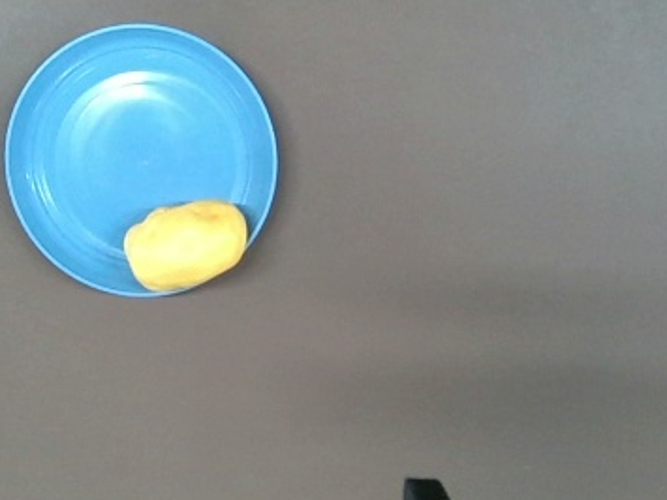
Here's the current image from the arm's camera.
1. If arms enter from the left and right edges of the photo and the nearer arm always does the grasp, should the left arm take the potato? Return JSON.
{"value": "yes"}
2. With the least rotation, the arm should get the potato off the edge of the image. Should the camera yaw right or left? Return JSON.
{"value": "right"}
